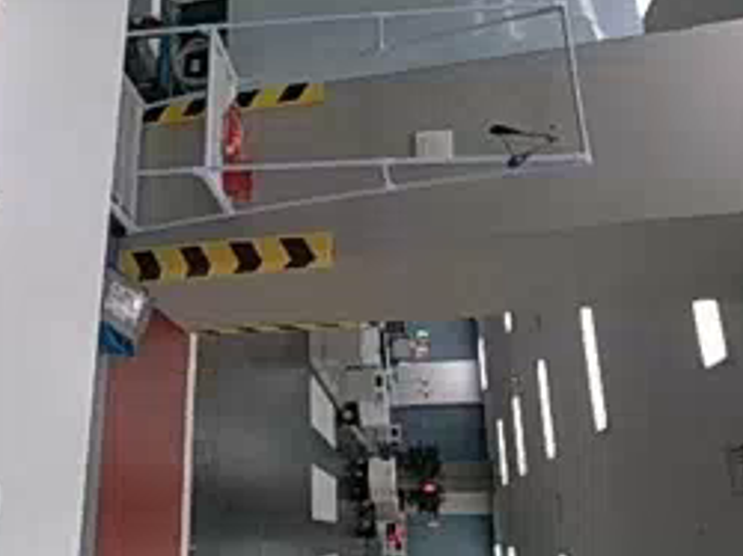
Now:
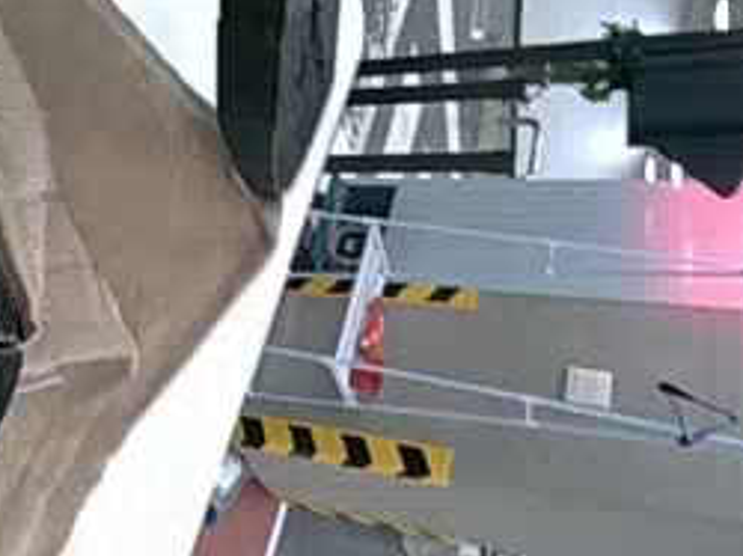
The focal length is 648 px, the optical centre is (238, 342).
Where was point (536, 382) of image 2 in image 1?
[389, 152]
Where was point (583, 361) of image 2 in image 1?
[427, 125]
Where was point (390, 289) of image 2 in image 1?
[244, 99]
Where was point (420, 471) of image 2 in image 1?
[306, 258]
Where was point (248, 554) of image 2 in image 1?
[171, 386]
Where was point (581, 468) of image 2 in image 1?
[439, 218]
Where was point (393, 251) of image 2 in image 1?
[238, 59]
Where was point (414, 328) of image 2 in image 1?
[274, 132]
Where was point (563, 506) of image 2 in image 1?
[430, 257]
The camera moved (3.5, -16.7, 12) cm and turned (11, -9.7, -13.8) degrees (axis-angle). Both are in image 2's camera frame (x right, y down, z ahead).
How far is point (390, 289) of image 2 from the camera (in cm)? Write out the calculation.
Match in image 1: (244, 99)
Lens distortion: small
With the camera's turn undone = (244, 99) rotated by (-11, 9.7, 13.8) degrees = (393, 249)
Disparity in y = 249 - 289 = -40 px
Pixels from centre = 249 - 342 = -93 px
Depth = (focal length × move down - pixels from centre × move ahead) / disparity = (648 × (-16.7) - (-93) × 12) / (-40) = (-10821.6 - (-1116)) / (-40) = -9705.6 / (-40) = 242.6 cm
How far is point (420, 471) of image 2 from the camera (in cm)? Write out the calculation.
Match in image 1: (306, 258)
Lens distortion: small
With the camera's turn undone = (306, 258) rotated by (-11, 9.7, 13.8) degrees = (423, 414)
Disparity in y = 414 - 471 = -57 px
Pixels from centre = 414 - 342 = 72 px
Depth = (focal length × move down - pixels from centre × move ahead) / disparity = (648 × (-16.7) - 72 × 12) / (-57) = (-10821.6 - 864) / (-57) = -11685.6 / (-57) = 205.0 cm
